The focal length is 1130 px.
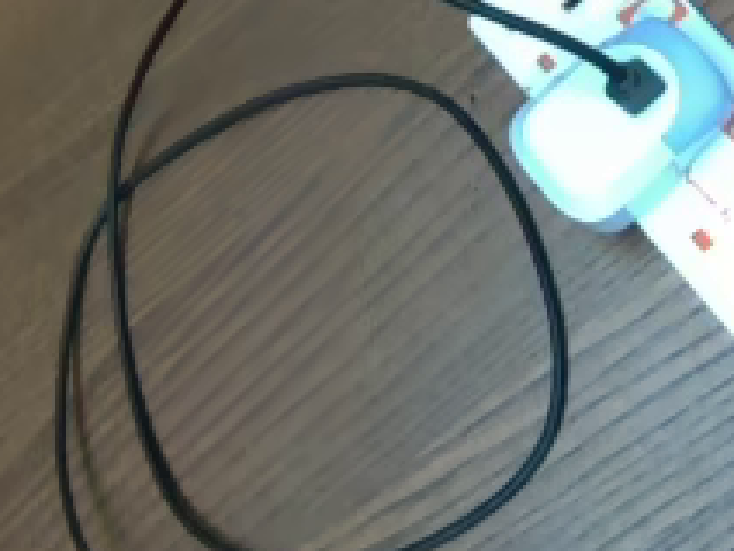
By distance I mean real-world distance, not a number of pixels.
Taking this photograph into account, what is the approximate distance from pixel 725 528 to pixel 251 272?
0.693ft

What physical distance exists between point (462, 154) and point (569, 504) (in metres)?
0.139

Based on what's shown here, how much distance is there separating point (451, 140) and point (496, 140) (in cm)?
1.9

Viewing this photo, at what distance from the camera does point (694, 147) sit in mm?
368

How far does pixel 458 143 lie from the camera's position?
1.479ft

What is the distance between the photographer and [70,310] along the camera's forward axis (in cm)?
51.4

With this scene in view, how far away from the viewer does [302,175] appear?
18.79 inches

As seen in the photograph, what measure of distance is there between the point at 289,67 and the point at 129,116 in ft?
0.275

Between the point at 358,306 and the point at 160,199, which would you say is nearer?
the point at 358,306

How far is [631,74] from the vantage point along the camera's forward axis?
357 millimetres

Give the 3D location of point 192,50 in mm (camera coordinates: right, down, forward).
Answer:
(-81, -104, 510)

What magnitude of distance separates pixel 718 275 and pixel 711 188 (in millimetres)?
29

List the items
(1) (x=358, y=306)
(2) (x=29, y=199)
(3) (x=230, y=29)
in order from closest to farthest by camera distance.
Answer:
(1) (x=358, y=306), (3) (x=230, y=29), (2) (x=29, y=199)

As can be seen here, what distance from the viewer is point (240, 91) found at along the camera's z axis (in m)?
0.496

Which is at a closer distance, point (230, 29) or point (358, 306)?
point (358, 306)

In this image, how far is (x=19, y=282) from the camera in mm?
530

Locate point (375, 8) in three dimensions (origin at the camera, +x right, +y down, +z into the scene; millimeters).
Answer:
(4, -115, 475)

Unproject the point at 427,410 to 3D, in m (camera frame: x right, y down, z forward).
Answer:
(0.023, 0.051, 0.440)

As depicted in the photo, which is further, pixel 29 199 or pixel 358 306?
pixel 29 199

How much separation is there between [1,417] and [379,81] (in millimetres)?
233

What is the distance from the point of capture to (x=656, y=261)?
41.3 centimetres

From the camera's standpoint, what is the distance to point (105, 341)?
50.5cm

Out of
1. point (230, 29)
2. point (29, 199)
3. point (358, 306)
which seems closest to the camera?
point (358, 306)
